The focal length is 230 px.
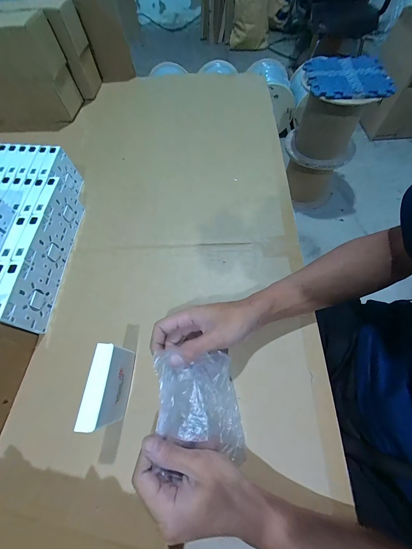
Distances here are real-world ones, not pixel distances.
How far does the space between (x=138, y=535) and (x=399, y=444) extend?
1.113ft

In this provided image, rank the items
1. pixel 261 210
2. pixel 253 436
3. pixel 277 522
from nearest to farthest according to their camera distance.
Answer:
pixel 277 522 → pixel 253 436 → pixel 261 210

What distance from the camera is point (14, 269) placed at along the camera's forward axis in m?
0.333

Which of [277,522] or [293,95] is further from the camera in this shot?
[293,95]

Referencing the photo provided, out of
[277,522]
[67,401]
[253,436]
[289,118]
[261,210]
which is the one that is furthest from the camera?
[289,118]

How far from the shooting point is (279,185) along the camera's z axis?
0.506 metres

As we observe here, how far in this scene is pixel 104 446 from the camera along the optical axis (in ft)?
1.028

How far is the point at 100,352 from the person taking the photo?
0.887 ft

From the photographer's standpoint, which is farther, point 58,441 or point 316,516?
point 58,441

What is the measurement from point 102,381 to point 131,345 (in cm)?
10.4

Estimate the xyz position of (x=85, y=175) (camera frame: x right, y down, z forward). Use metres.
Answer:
(-0.272, -0.227, 0.520)

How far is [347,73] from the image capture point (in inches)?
36.81

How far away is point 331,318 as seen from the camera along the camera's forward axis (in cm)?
41.5

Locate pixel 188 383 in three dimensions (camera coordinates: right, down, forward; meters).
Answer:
(-0.020, 0.127, 0.275)

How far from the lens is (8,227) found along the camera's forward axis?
1.182 feet

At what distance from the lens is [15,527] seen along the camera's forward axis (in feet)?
0.898

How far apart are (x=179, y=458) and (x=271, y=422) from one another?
13.2 centimetres

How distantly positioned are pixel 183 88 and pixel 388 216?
1.446 meters

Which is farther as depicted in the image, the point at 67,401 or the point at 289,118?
the point at 289,118

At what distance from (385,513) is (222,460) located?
0.286m

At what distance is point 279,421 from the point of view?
1.009 feet

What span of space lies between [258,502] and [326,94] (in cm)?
126.1

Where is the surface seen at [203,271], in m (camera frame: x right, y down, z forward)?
(-0.004, -0.007, 0.409)
